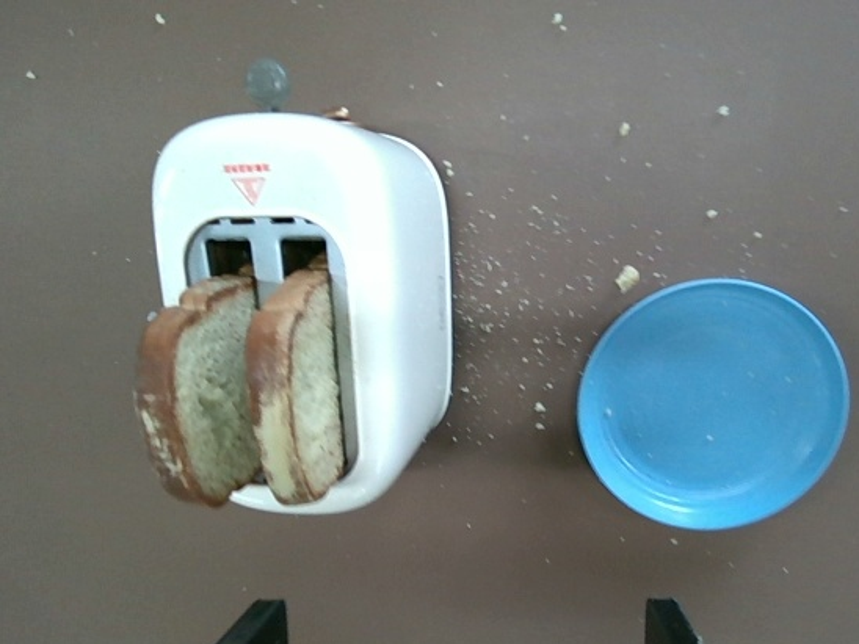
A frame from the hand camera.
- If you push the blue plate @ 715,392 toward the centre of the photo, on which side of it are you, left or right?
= right
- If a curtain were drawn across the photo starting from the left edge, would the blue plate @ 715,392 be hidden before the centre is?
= no
